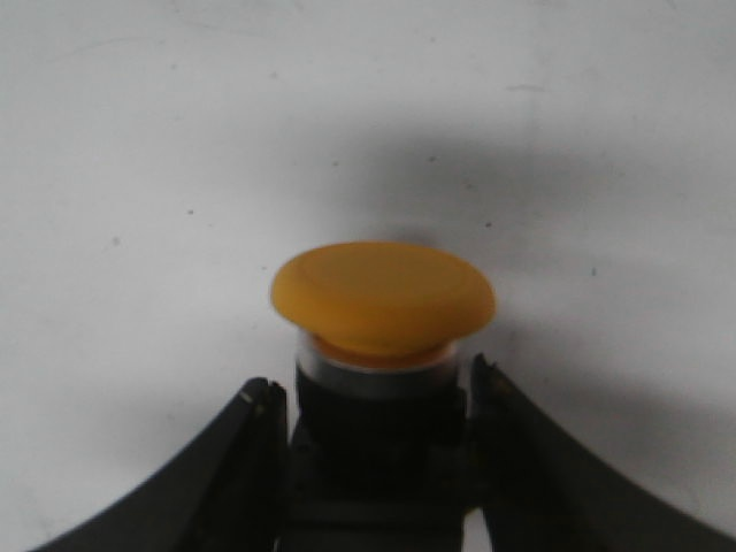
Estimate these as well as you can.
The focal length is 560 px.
Measured from the camera, the point at (136, 55) is 6 inches away.
From where the picture was taken, the point at (539, 90) is about 6 inches away.
The distance from the camera to the point at (513, 21) comes out to 6 inches.
